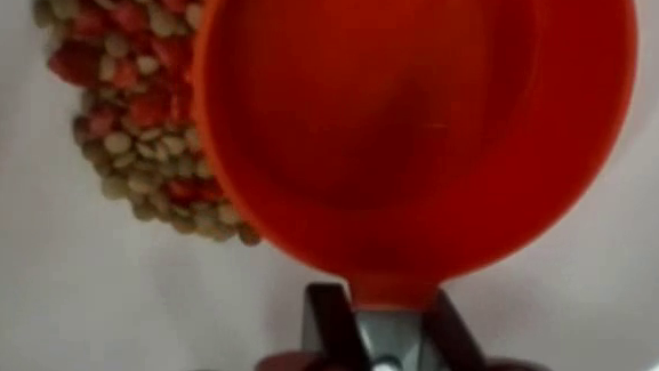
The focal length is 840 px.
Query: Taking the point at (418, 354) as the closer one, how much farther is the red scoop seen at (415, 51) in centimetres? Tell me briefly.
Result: It's 3.0 cm farther away.
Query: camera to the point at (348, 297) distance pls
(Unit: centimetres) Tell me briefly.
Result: About 16.2 cm.
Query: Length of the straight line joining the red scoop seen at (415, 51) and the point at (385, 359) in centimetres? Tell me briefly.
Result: It's about 6.8 cm.
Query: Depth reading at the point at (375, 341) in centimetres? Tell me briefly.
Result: About 16.2 cm from the camera.
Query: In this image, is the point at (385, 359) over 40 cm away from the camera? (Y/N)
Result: N.
